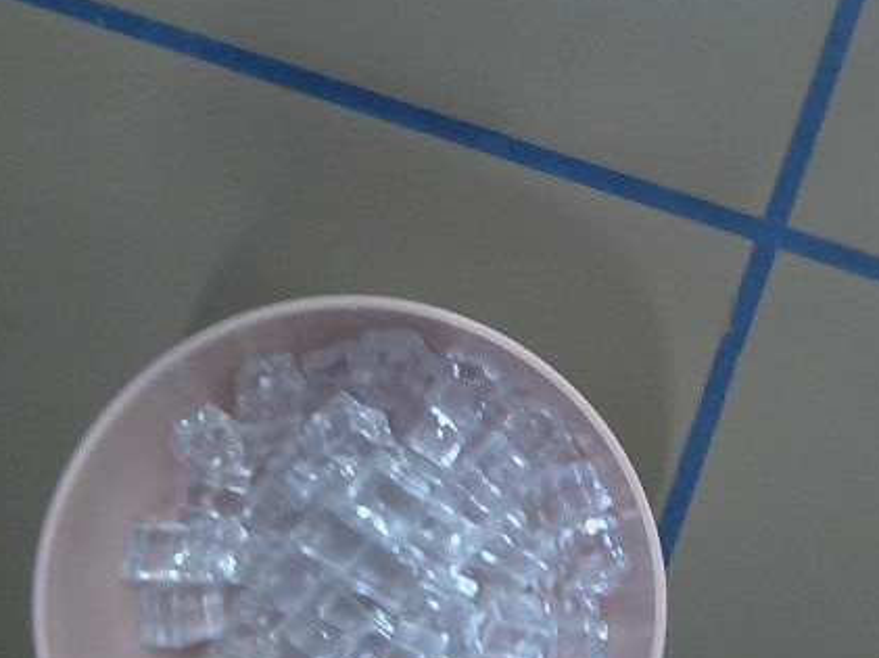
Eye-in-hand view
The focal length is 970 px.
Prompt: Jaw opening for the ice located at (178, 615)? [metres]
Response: 0.029 metres.

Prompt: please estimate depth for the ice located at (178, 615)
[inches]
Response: 13.8 inches.

